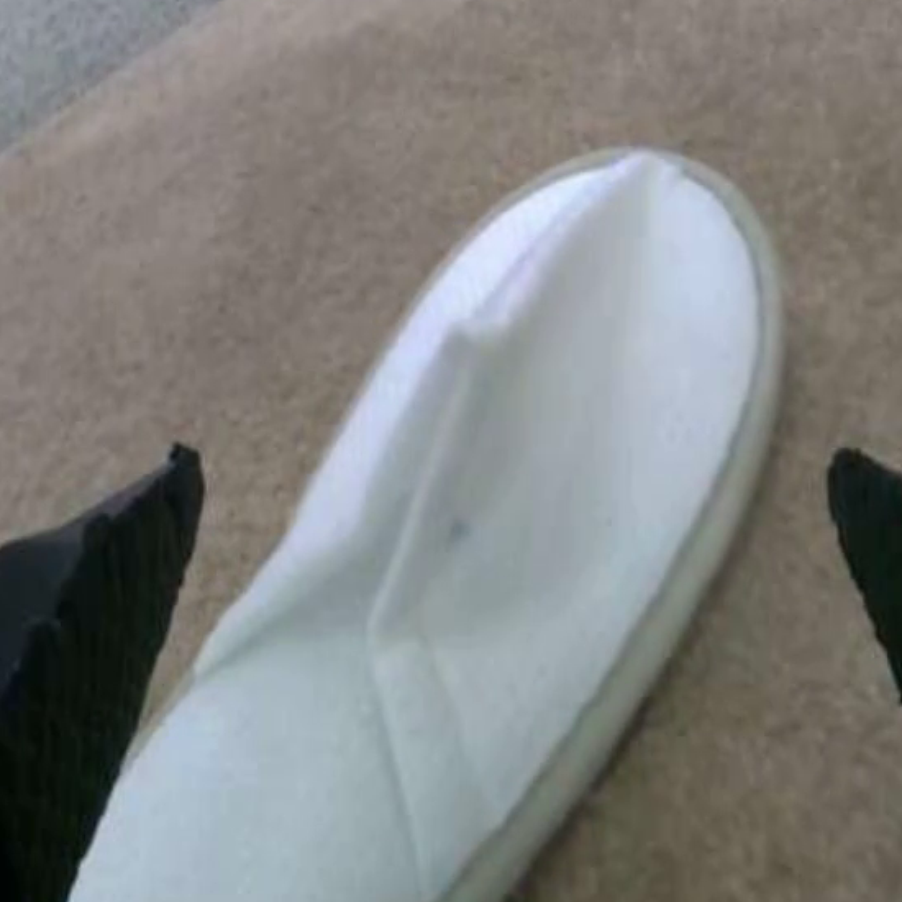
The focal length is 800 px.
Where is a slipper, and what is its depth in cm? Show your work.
Location: (586, 440)
Endpoints: (260, 569), (593, 775)
Apparent size = √((593 - 260)² + (775 - 569)²) = 392 px
True size ≈ 8.5 cm
Distance from the camera = focal length · true size / apparent size = 800 · 8.5 / 392 = 17.3 cm
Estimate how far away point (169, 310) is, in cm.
32.3
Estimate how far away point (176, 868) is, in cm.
15.1
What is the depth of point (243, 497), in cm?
24.3
